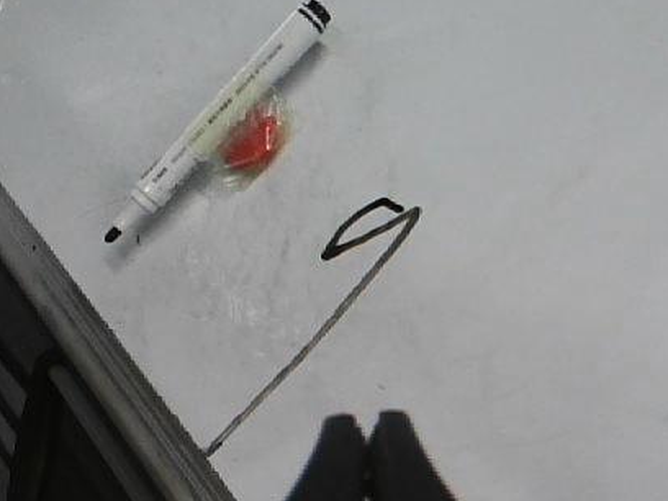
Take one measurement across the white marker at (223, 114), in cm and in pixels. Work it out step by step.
Actual span ≈ 14.5 cm
Endpoints: (107, 241), (322, 7)
Span in pixels = sqrt((322 - 107)^2 + (241 - 7)^2) = 318 px
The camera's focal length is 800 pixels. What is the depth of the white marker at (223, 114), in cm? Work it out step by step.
Distance = focal length * actual span / span in pixels = 800 * 14.5 / 318 = 36.5 cm
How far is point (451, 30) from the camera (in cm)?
35.7
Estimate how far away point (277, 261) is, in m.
0.342
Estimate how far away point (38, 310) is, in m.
0.368
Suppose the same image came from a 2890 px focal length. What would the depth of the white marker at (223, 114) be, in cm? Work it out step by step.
Distance = focal length * actual span / span in pixels = 2890 * 14.5 / 318 = 131.8 cm
